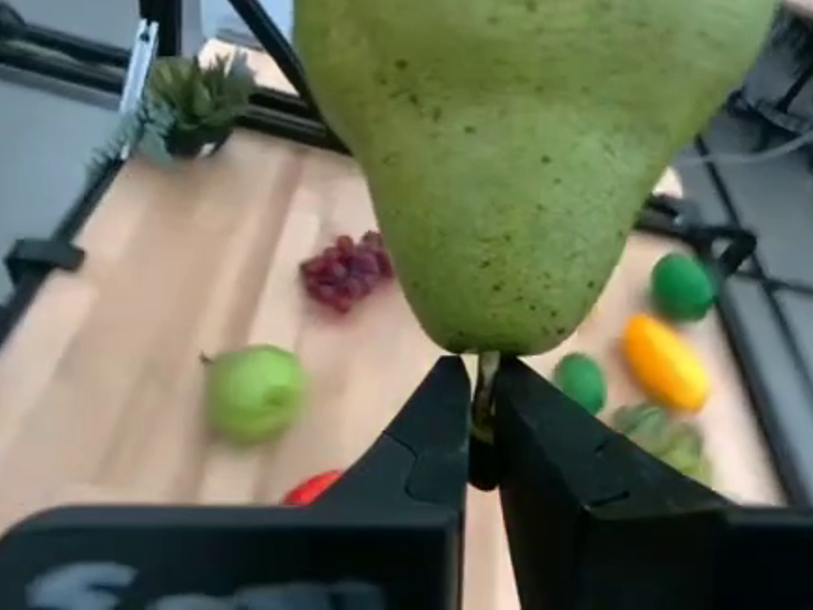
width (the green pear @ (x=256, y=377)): 7.2 cm
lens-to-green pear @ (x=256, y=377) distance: 45.0 cm
